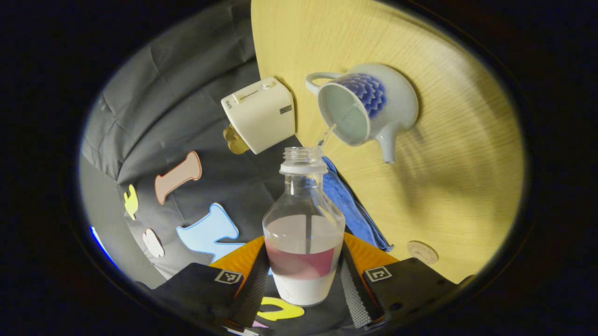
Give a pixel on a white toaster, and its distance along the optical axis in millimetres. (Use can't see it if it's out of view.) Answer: (259, 114), 304 mm
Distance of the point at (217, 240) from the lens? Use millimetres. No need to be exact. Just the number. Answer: 441
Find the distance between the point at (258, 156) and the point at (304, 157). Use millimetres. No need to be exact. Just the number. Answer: 443
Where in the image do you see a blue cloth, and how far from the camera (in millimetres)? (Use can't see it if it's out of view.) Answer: (350, 205), 409 mm
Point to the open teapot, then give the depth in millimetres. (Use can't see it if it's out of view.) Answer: (369, 109), 85 mm
